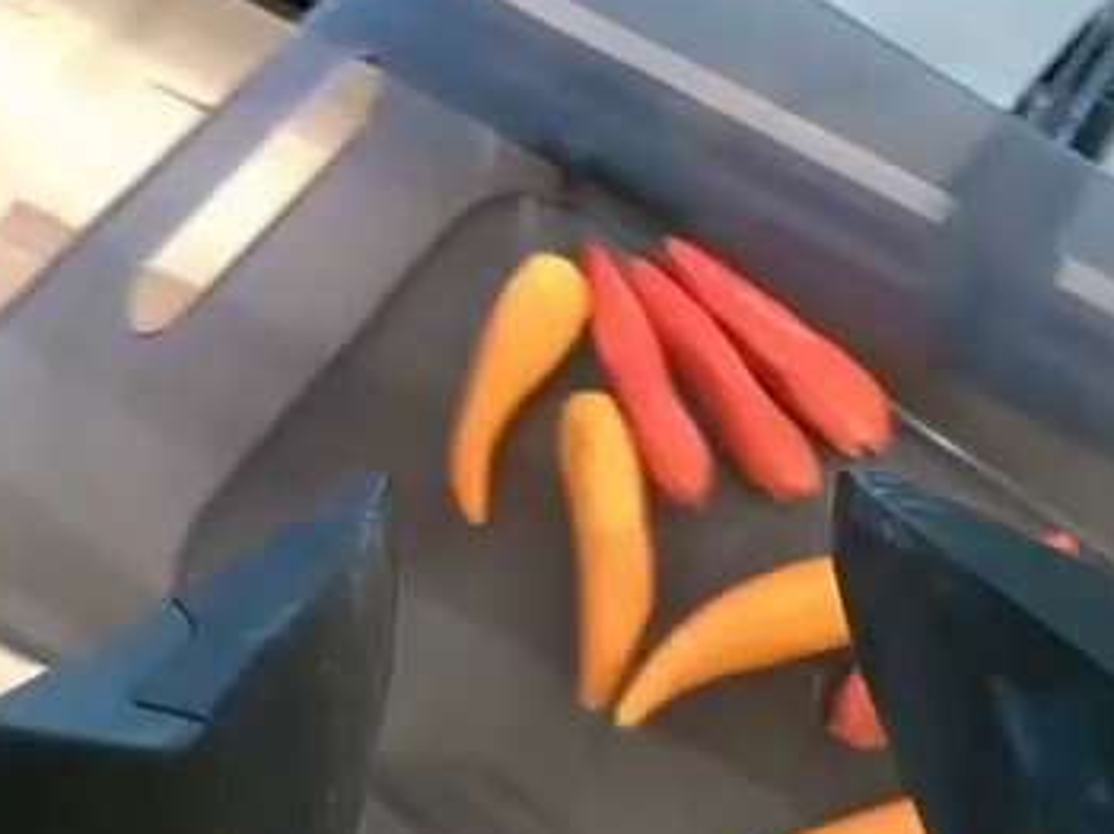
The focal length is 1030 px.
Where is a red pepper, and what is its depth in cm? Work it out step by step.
Location: (768, 444)
Edges: (645, 262), (801, 495)
Span in pixels = √((801 − 645)² + (495 − 262)²) = 280 px
True span ≈ 5.7 cm
Distance = focal length × true span / span in pixels = 1030 × 5.7 / 280 = 21.0 cm
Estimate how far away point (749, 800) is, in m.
0.187
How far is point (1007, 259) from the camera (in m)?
0.194
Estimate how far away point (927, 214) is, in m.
0.196
